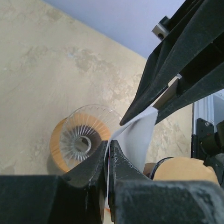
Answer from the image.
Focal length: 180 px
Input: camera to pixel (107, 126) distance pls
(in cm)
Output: about 29.1 centimetres
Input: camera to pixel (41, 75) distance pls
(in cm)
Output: about 47.1 centimetres
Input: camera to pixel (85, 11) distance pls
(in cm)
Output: about 61.6 centimetres
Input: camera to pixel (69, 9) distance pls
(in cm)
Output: about 62.3 centimetres
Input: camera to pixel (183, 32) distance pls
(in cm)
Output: about 10.6 centimetres
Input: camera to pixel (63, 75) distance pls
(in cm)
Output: about 49.5 centimetres
